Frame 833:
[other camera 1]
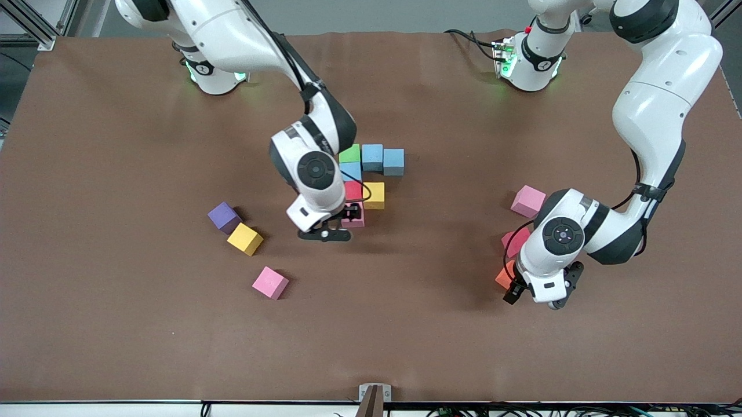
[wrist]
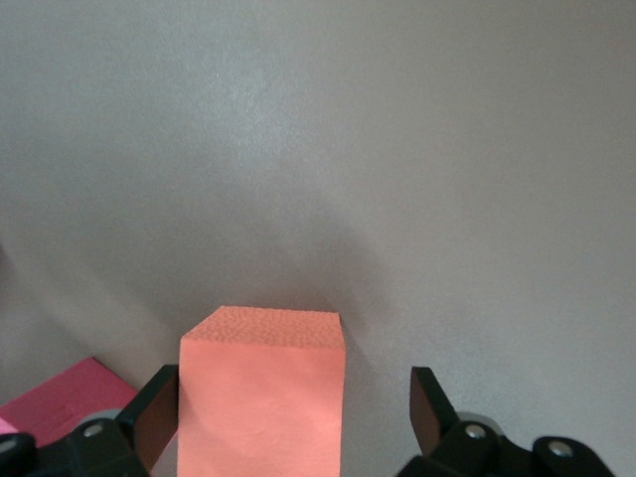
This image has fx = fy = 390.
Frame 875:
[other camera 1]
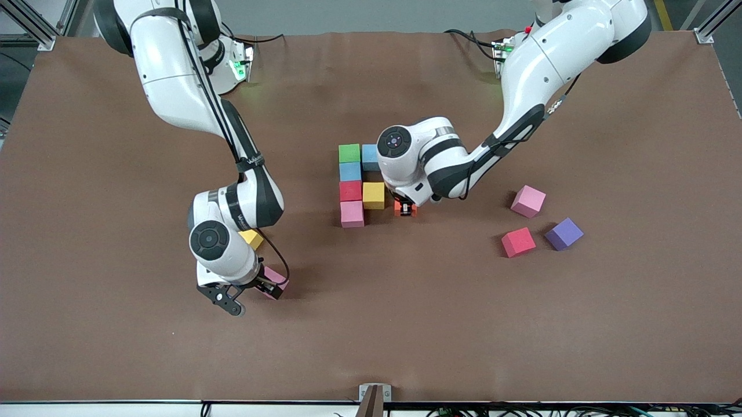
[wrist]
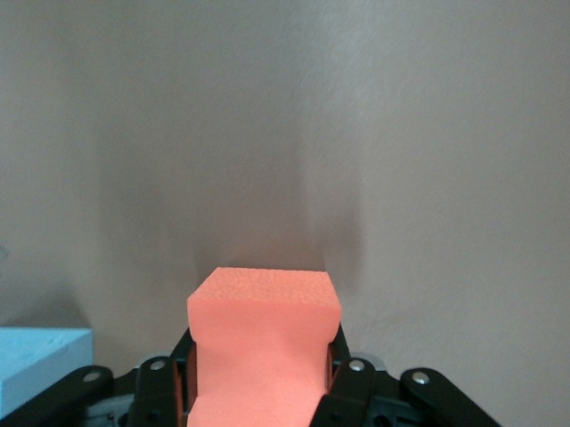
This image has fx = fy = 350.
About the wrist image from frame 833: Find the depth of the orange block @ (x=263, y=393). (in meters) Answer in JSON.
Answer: {"value_m": 0.138}
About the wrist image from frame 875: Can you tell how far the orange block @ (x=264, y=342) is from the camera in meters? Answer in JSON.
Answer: {"value_m": 0.127}
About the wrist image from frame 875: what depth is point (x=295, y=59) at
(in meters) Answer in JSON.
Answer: {"value_m": 0.189}
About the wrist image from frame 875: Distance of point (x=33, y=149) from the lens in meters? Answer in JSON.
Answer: {"value_m": 0.194}
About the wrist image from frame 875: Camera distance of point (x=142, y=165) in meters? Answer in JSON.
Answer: {"value_m": 0.192}
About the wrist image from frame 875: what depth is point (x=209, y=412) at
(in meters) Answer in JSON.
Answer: {"value_m": 0.130}
